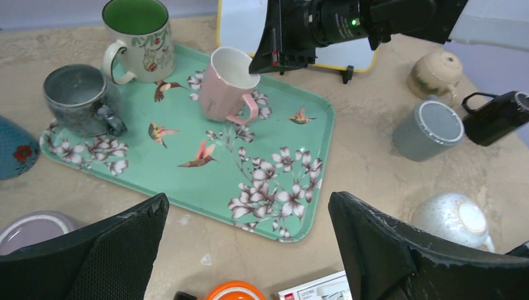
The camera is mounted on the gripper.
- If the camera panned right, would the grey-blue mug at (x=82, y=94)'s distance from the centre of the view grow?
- yes
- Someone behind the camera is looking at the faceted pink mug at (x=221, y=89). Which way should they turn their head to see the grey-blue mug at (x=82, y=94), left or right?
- left
